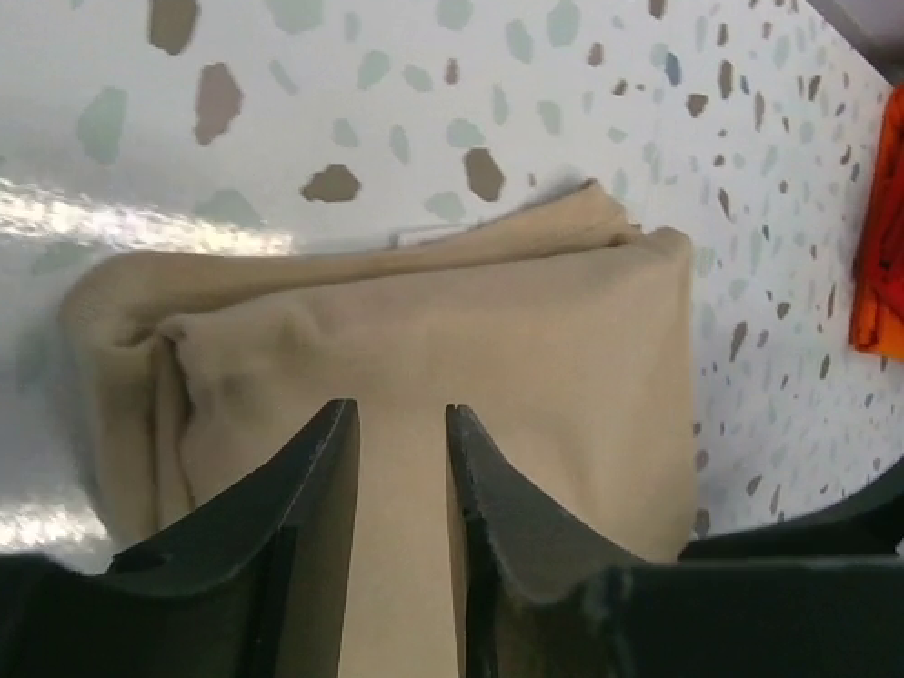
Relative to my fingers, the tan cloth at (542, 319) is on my right.
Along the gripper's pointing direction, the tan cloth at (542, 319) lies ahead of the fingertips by 2.9 inches.
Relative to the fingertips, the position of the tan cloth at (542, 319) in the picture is higher.
